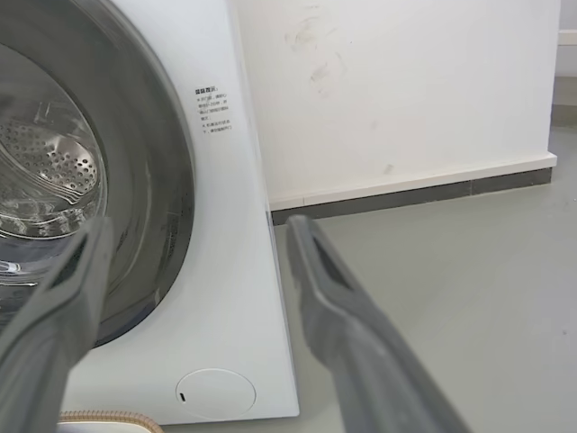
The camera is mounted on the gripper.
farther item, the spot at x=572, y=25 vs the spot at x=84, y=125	the spot at x=572, y=25
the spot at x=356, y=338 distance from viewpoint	8.1 centimeters
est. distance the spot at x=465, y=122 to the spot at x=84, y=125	91.4 centimeters
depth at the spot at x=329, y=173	114.0 centimeters
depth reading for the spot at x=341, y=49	100.0 centimeters
